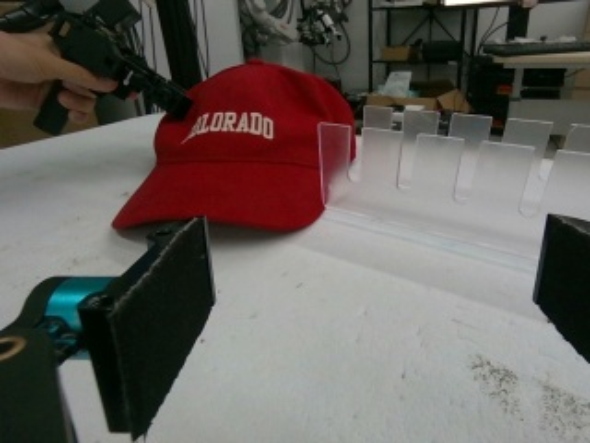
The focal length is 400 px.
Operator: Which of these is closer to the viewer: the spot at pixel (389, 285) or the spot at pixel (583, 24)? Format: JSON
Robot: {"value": "spot at pixel (389, 285)"}
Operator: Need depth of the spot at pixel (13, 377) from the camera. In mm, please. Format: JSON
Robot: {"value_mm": 54}
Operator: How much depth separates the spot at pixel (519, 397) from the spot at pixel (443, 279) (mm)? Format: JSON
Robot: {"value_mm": 71}
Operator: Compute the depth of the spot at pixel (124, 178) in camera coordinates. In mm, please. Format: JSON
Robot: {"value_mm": 414}
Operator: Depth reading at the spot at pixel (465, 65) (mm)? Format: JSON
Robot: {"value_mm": 3009}
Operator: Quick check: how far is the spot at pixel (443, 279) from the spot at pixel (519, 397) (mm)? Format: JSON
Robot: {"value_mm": 79}
